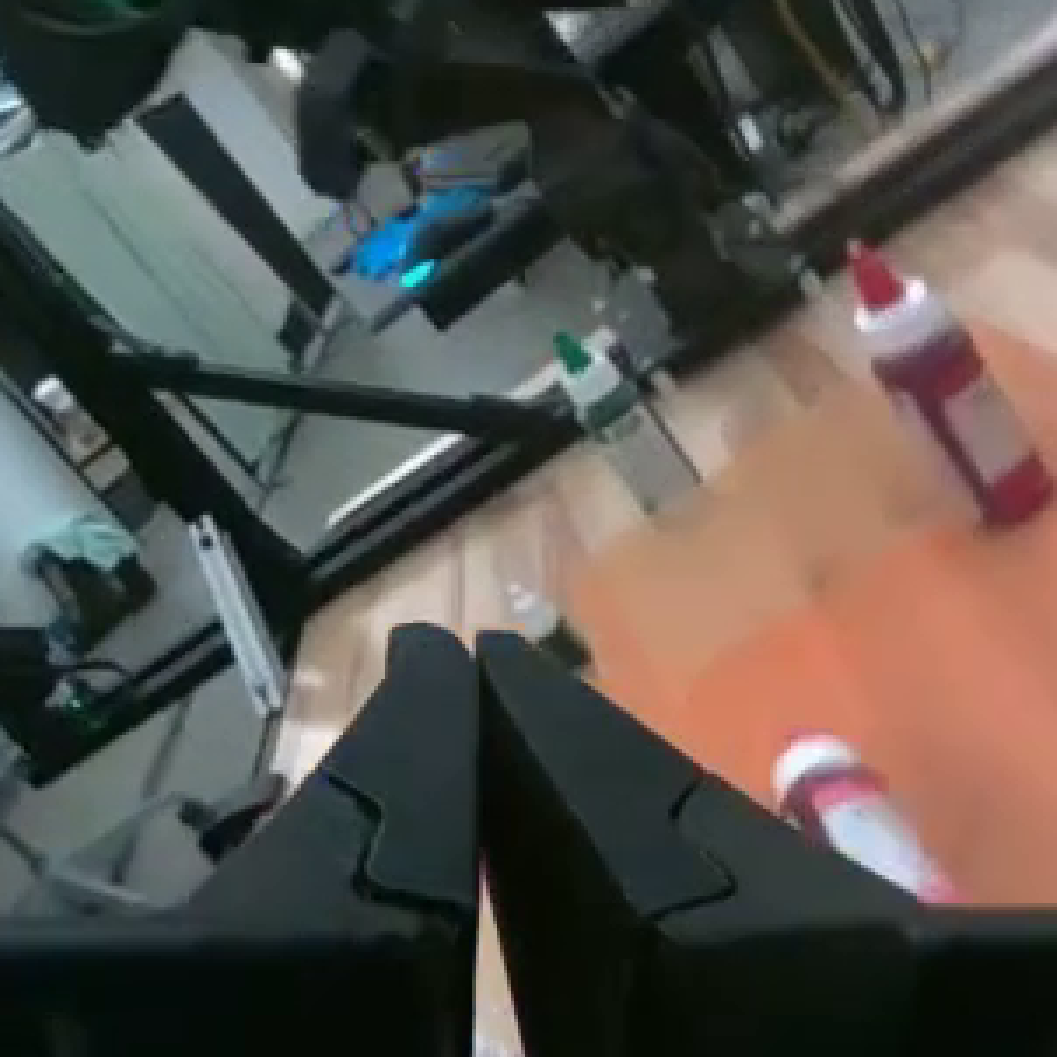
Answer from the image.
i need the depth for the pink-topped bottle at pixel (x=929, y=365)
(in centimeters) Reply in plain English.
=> I'd say 38.9 centimeters.
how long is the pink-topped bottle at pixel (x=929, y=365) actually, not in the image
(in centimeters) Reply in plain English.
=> About 12.1 centimeters.
